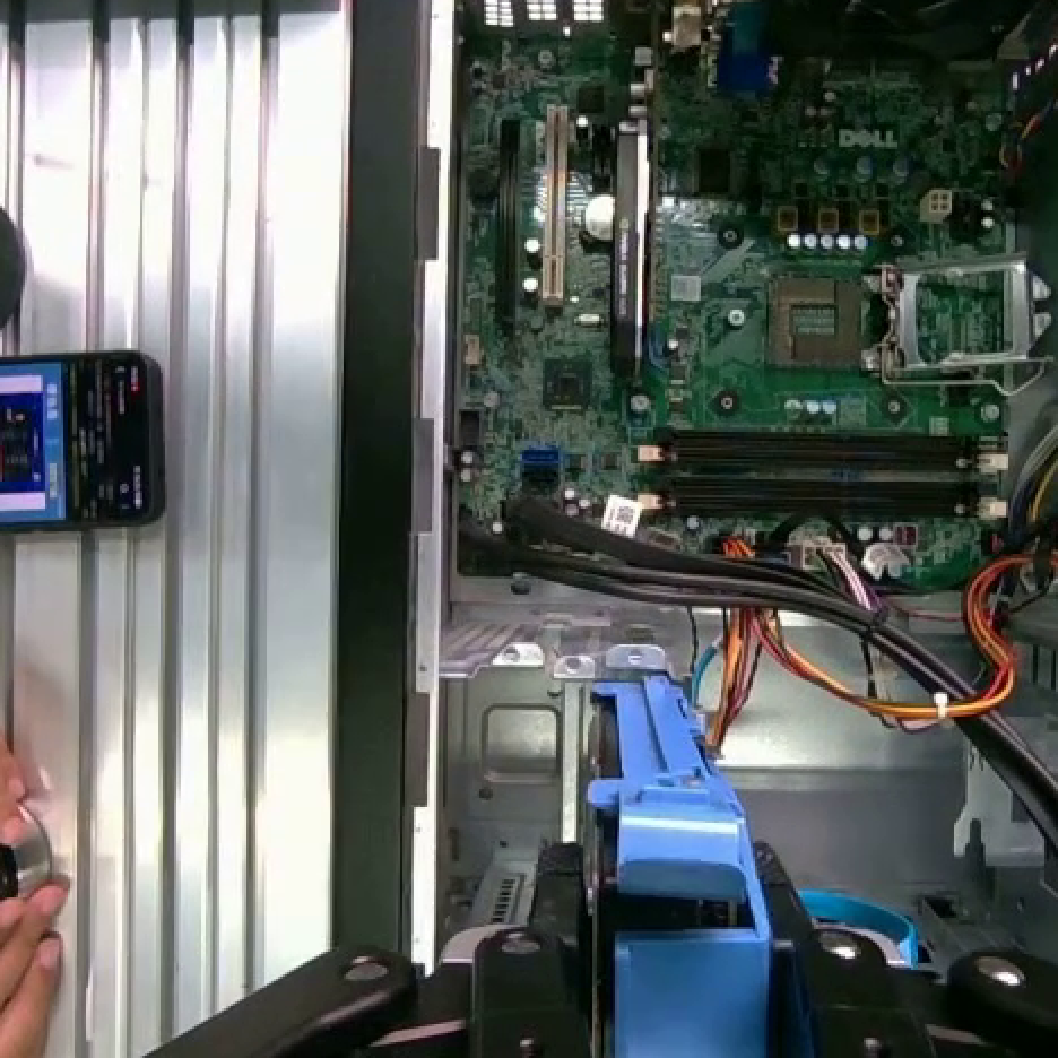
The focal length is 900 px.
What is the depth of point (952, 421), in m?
0.40
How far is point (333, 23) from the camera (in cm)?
41.7
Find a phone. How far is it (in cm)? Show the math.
Pixel: (39, 444)
Opposite edges: (22, 358), (27, 530)
Size in the image = √((27 − 22)² + (530 − 358)²) = 172 px
Real size ≈ 7.8 cm
Depth = focal length × real size / size in the image = 900 × 7.8 / 172 = 40.8 cm
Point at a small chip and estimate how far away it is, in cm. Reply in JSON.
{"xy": [683, 281], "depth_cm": 39.9}
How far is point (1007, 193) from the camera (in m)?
0.40
